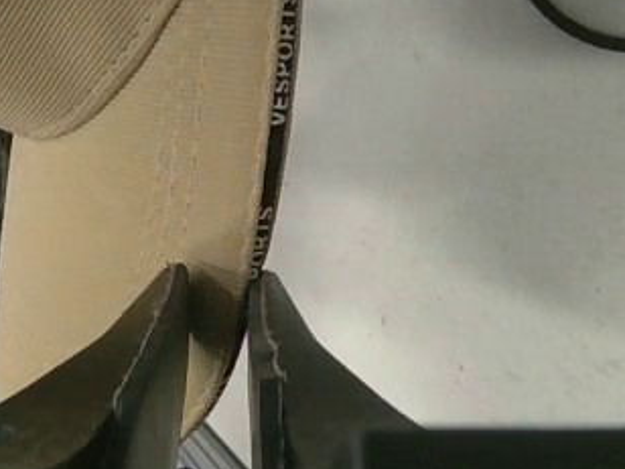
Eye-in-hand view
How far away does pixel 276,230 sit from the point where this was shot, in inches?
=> About 21.9 inches.
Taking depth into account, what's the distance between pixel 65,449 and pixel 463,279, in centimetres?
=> About 33.1 centimetres.
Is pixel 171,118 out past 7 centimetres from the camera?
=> Yes.
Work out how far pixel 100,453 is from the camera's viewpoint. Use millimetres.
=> About 67 millimetres.
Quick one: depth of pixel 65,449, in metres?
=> About 0.065 metres.
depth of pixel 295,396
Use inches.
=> About 3.4 inches.
